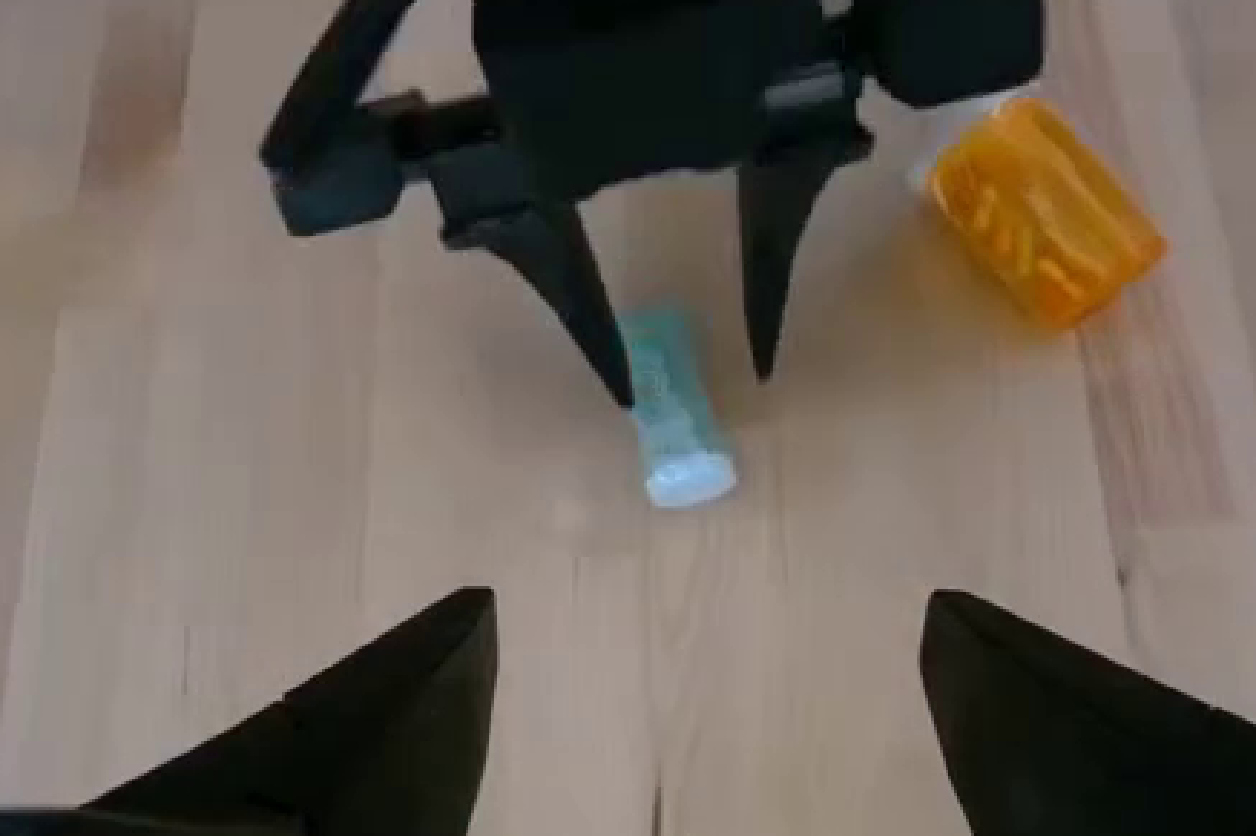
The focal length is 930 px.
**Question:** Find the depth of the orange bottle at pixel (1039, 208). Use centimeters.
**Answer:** 26.7 centimeters

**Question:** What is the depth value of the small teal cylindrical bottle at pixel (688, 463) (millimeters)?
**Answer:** 281 millimeters

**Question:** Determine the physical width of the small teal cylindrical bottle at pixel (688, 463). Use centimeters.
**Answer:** 2.4 centimeters

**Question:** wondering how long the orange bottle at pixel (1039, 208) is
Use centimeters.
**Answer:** 6.3 centimeters

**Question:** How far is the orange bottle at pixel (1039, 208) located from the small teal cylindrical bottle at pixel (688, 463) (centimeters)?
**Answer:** 12.5 centimeters

